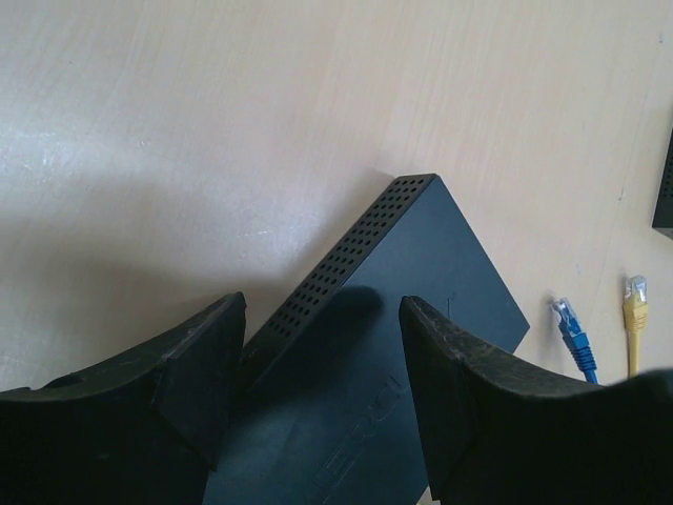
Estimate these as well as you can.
1. Give the depth of the surface at (375, 241) relative to the camera. Tell me briefly.
Maybe 15.0 centimeters.
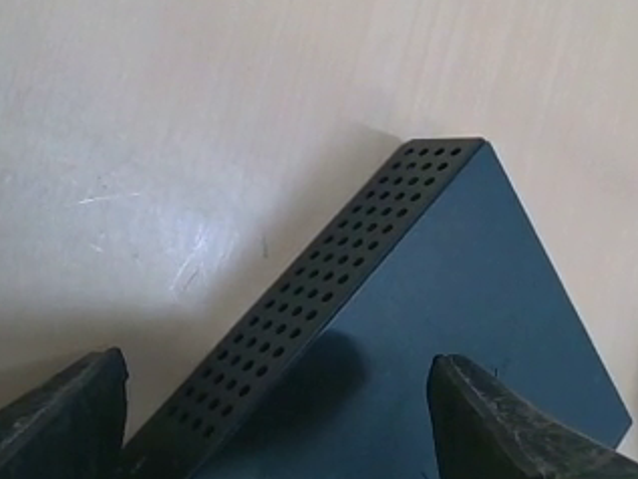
2. Give the depth of the surface at (459, 369) relative to the camera. Tell me briefly.
Maybe 13.3 centimeters.
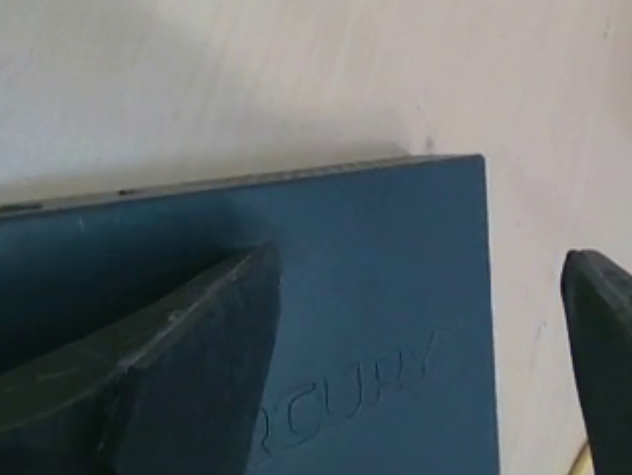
3. Give the depth of the surface at (416, 424) relative to the camera. Tell me briefly.
Maybe 20.1 centimeters.
